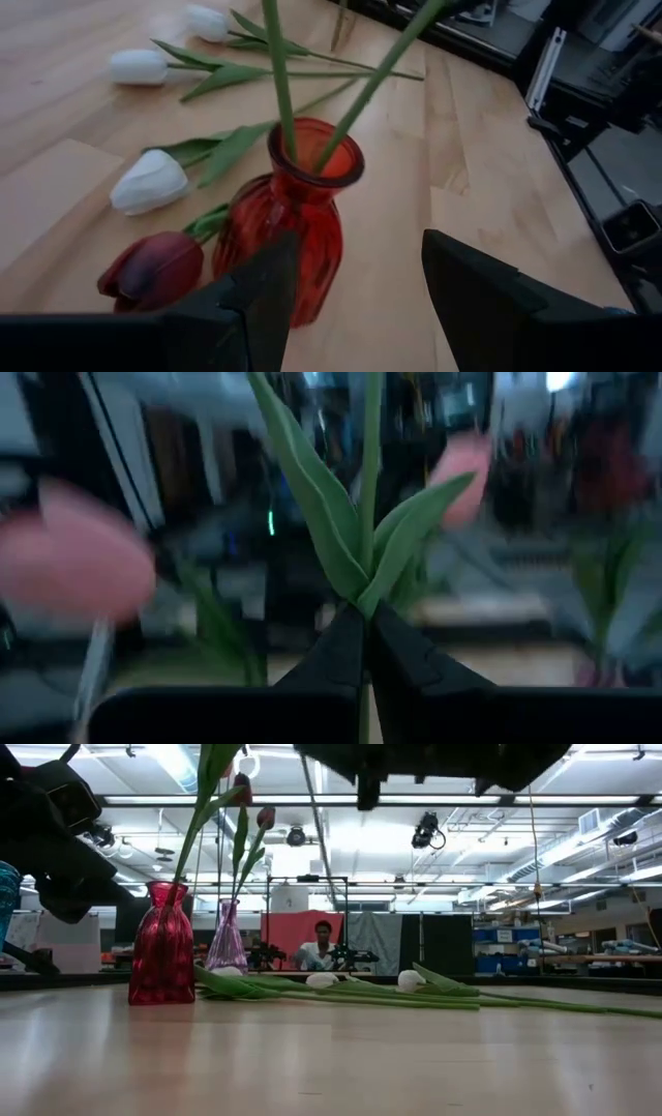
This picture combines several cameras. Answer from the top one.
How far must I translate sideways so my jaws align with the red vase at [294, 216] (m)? 0.026 m left
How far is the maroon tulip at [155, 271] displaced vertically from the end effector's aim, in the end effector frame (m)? 0.033 m down
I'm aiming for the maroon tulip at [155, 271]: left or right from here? left
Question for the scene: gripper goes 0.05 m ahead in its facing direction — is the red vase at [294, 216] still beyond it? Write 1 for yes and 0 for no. 0
